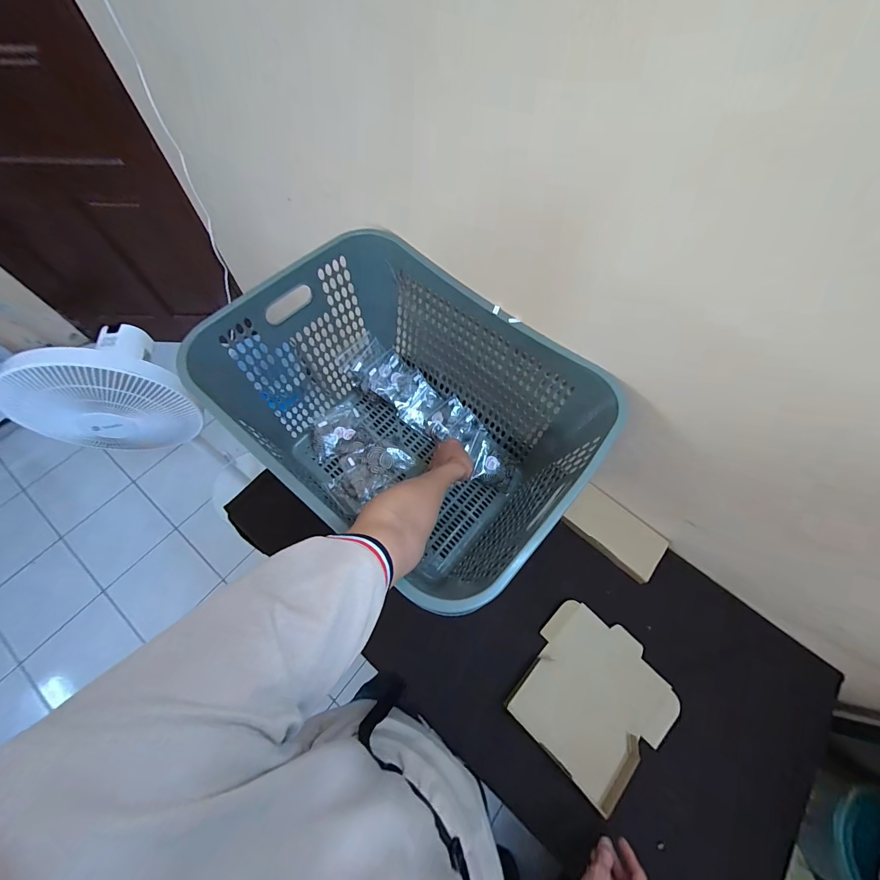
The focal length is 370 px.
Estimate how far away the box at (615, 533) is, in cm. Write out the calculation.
Edge pixels: (573, 501), (657, 565)
Actual size ≈ 21.6 cm
Size in the image = √((657 - 573)² + (565 - 501)²) = 106 px
Distance = focal length × actual size / size in the image = 370 × 21.6 / 106 = 75.4 cm
